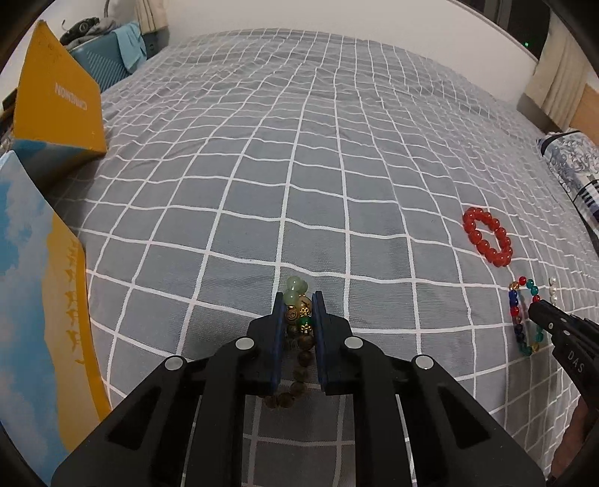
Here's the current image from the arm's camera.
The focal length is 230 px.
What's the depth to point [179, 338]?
11.3 centimetres
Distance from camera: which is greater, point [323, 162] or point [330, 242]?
Point [323, 162]
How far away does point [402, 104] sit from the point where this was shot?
38.5 centimetres
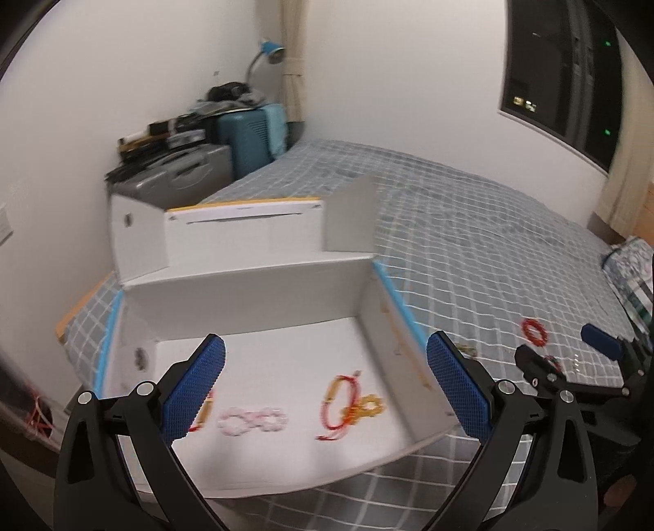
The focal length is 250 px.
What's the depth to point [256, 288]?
30.5 centimetres
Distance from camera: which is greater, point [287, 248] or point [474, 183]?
Point [474, 183]
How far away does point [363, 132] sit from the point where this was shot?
110.9 centimetres
